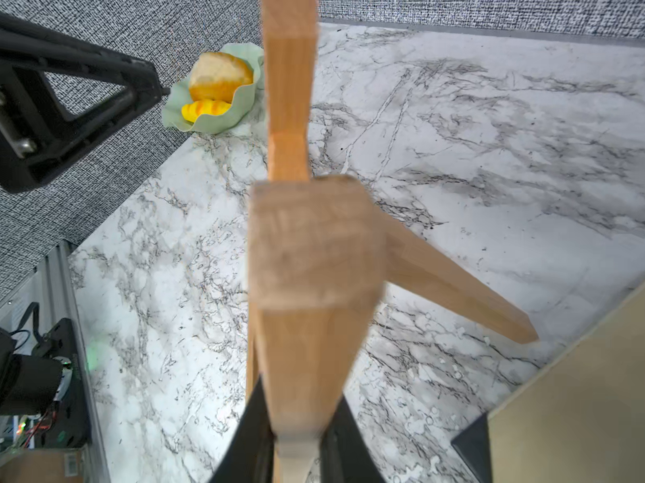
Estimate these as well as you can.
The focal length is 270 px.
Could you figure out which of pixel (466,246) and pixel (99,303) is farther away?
Pixel (99,303).
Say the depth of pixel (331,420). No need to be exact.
7 cm.
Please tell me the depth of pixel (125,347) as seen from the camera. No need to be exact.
35 cm.
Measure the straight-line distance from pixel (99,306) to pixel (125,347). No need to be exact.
11 cm.
